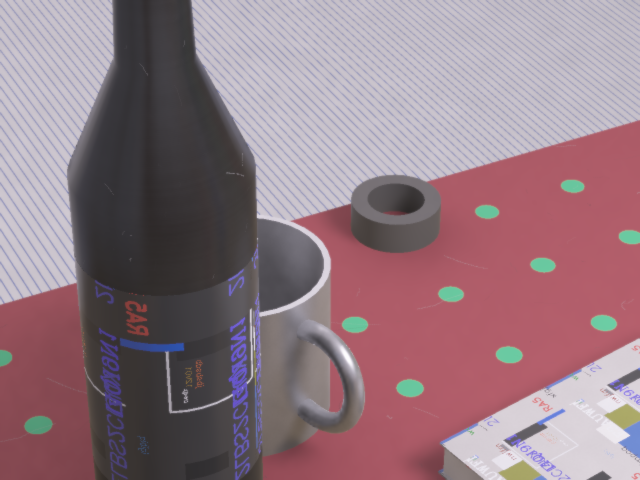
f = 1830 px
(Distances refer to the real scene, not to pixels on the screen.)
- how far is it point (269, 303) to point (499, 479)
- 157 millimeters
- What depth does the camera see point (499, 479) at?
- 831 millimeters
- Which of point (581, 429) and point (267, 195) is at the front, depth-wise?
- point (581, 429)
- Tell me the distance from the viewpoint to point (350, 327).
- 954 millimeters
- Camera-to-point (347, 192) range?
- 2608 millimeters
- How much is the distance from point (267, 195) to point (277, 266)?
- 1702 millimeters
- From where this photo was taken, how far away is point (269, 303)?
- 916 millimeters
